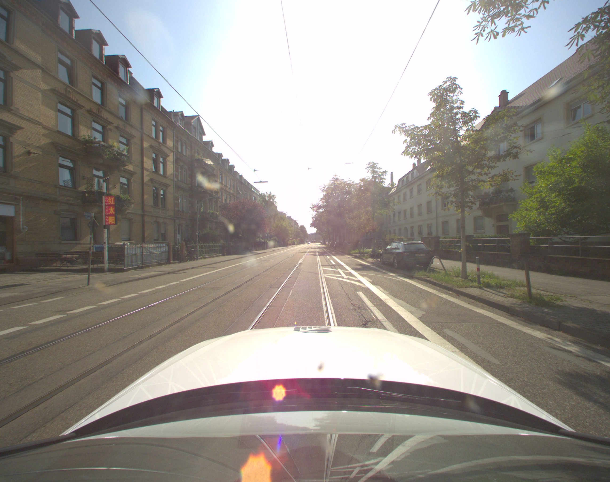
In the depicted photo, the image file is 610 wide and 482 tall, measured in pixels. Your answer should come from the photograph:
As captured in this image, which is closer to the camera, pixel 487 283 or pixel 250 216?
pixel 487 283

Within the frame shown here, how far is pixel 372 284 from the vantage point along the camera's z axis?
8022 mm

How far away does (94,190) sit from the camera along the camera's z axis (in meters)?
16.6

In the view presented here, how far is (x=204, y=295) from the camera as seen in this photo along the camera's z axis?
6.78 metres

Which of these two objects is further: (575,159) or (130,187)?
(130,187)

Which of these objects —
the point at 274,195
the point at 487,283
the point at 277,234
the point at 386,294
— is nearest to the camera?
the point at 386,294

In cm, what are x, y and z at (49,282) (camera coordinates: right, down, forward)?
(-1119, 181, 981)

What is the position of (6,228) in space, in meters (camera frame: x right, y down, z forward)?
(-16.85, -0.59, 12.68)

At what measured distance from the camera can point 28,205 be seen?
1332 centimetres

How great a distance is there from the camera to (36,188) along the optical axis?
45.0ft

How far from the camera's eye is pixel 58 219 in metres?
14.9

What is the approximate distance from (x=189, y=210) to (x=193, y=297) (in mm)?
27882

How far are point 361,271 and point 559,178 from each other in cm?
1080

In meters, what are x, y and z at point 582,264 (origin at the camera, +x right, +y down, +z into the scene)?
(9.44, 0.84, 7.88)

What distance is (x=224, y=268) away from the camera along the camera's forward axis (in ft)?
47.8

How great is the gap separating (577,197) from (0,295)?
2107 cm

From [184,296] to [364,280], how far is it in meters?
6.24

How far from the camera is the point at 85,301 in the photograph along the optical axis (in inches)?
258

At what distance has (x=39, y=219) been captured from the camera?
13.8 meters

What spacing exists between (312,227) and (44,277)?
228ft

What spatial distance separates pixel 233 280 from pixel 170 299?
320 centimetres

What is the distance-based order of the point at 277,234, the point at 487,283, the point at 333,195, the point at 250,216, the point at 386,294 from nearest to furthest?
the point at 386,294 < the point at 487,283 < the point at 250,216 < the point at 333,195 < the point at 277,234

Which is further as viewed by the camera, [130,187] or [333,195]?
[333,195]
